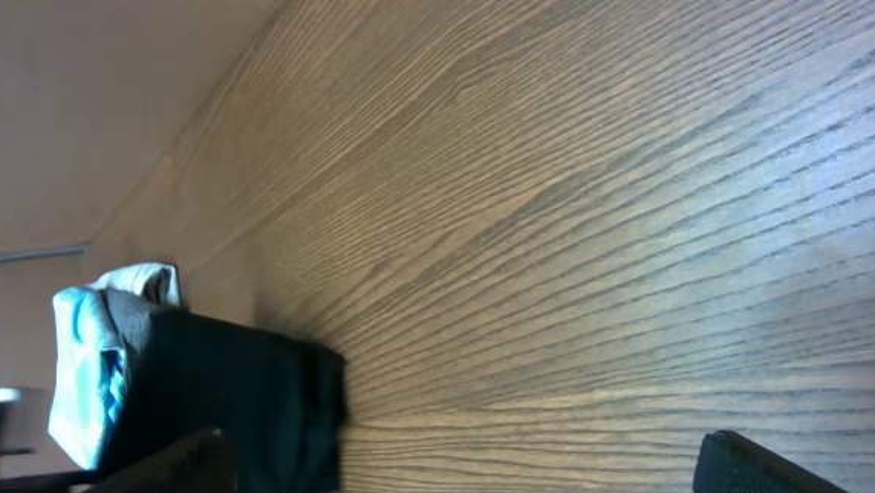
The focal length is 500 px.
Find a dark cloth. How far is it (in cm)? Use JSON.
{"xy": [247, 381], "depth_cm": 41.9}
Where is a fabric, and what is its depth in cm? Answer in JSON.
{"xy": [104, 308], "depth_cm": 62.0}
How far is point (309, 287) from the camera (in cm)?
45.2
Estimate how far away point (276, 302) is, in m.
0.491
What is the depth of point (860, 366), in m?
0.204
